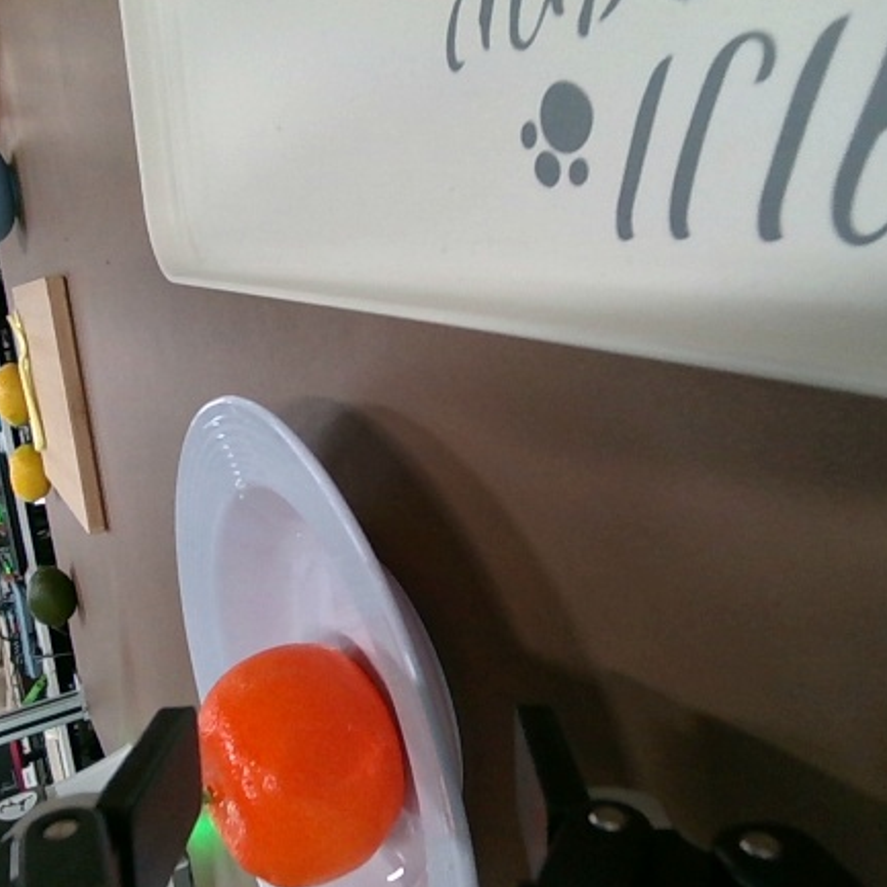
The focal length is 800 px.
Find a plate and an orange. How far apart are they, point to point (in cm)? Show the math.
Plate: pixel (277, 566), depth: about 30.1 cm
Orange: pixel (302, 752), depth: about 22.7 cm
Difference across the image: about 4.7 cm
Depth difference = 30.1 - 22.7 = 7.4 cm
Straight-line distance = sqrt(difference across the image^2 + depth difference^2) = sqrt(4.7^2 + 7.4^2) = 8.8 cm
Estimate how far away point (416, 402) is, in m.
0.219
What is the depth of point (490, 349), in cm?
18.6
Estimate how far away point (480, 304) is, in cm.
17.9
